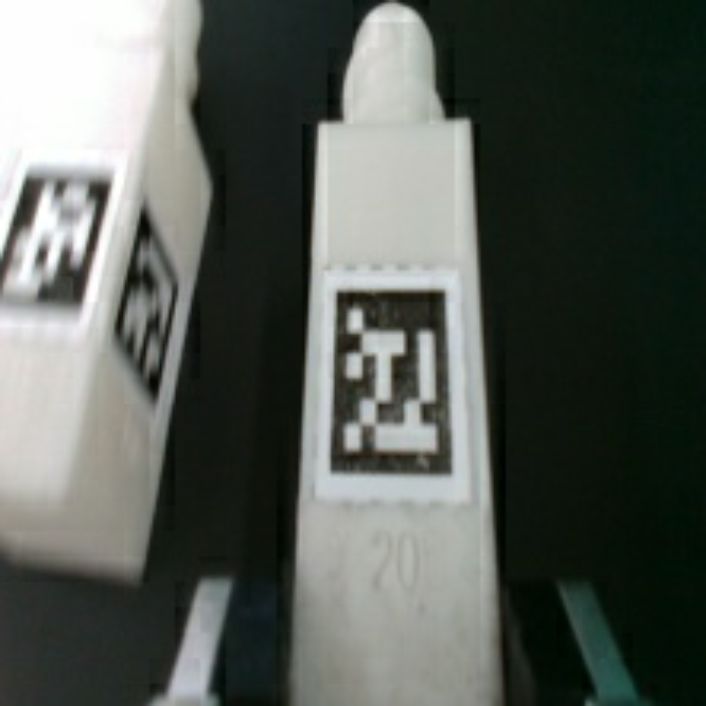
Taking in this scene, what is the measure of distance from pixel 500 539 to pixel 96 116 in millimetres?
97

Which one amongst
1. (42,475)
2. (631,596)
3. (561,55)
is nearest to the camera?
(42,475)

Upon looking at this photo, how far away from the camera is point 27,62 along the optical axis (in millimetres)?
110

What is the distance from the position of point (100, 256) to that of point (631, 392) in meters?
0.11

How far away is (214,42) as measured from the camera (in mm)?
151

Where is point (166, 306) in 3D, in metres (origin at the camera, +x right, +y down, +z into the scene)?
(-0.041, -0.006, 0.111)

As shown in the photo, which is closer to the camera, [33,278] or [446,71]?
[33,278]

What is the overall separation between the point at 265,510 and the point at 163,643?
2.5 centimetres

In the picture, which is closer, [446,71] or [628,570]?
[628,570]

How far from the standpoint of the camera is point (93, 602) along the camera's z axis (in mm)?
108

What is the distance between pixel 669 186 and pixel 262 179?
10.6 centimetres

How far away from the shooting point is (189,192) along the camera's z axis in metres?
0.12

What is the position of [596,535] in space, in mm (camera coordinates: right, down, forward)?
(51, 22, 106)

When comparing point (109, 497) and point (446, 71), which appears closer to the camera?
point (109, 497)

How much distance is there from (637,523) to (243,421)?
0.09m

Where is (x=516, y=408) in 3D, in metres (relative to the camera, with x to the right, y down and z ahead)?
(0.037, 0.007, 0.114)

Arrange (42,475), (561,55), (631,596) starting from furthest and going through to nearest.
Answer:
(561,55)
(631,596)
(42,475)

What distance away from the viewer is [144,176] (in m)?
0.10

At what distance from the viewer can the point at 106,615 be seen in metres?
0.11

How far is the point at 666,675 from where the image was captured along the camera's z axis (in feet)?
0.32

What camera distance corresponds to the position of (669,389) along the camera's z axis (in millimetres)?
113

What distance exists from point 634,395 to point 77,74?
0.13m

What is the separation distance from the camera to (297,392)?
0.388 ft
